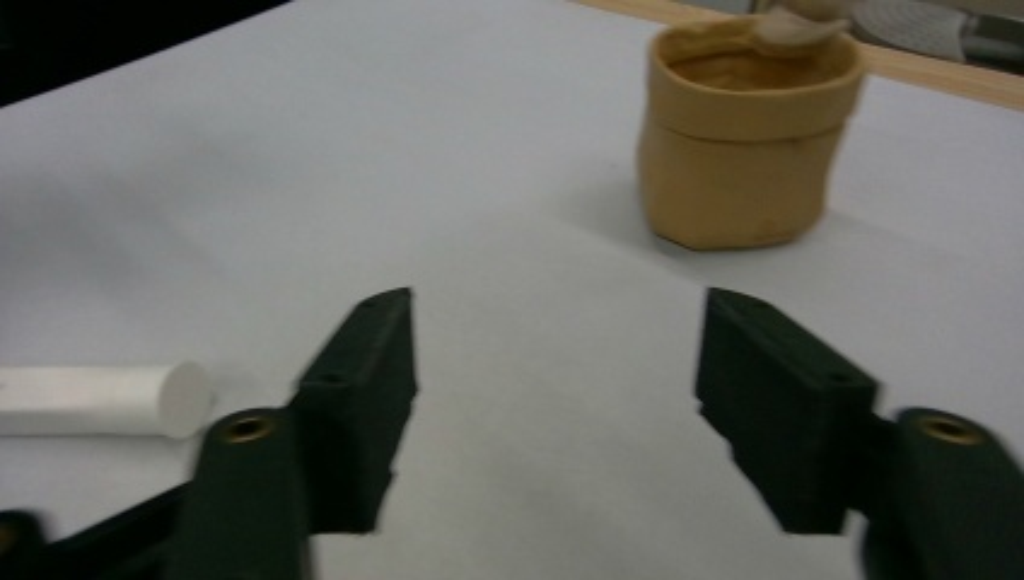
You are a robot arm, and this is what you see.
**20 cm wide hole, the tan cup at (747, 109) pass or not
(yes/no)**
yes

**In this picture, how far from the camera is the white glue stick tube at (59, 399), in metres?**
roughly 0.177 m

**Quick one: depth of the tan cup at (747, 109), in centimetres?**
roughly 17.7 cm

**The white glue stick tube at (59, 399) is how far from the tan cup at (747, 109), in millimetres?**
roughly 254 mm

